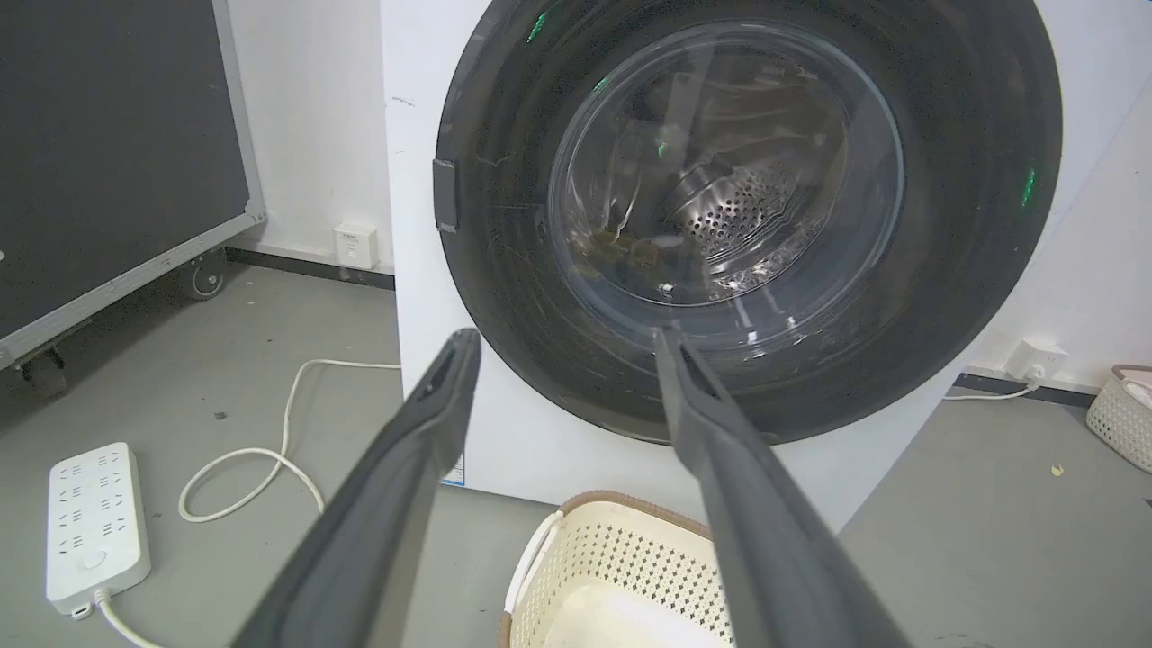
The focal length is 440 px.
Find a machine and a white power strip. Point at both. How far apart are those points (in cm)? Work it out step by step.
Machine: pixel (774, 176), depth ~ 40.8 cm
White power strip: pixel (97, 541), depth ~ 50.6 cm
Offset in the image plane ~ 87.8 cm
Depth offset = 50.6 - 40.8 = 9.8 cm
Total distance = sqrt(offset in the image plane**2 + depth offset**2) = sqrt(87.8**2 + 9.8**2) = 88.3 cm
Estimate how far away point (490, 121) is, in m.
0.36
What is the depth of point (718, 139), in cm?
39.7
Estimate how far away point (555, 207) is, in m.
0.42
